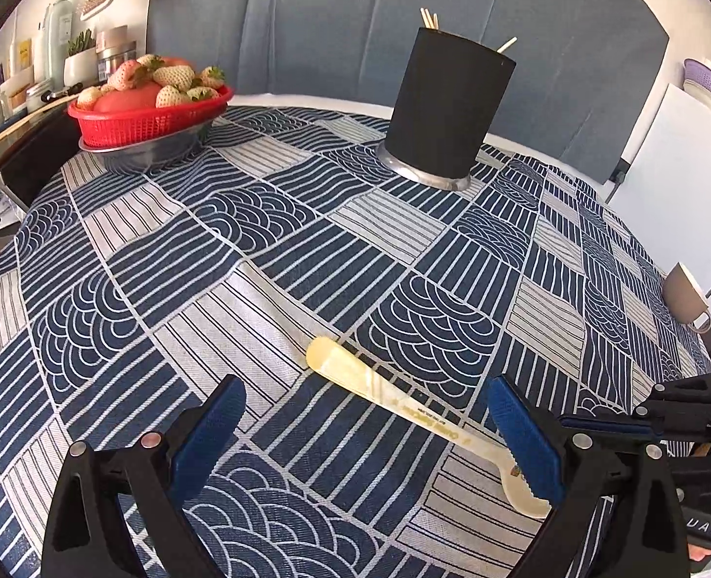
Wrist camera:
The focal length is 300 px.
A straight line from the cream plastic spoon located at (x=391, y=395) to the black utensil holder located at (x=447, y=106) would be ten inches long.
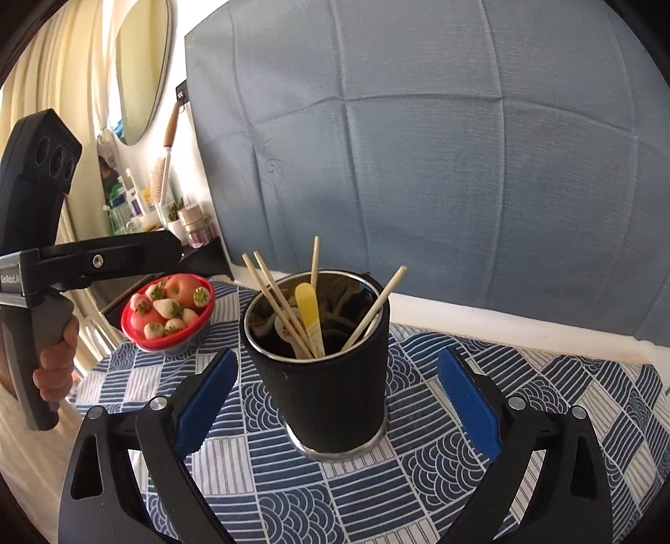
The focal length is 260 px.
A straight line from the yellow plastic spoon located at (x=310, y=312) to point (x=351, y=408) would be three inches long.
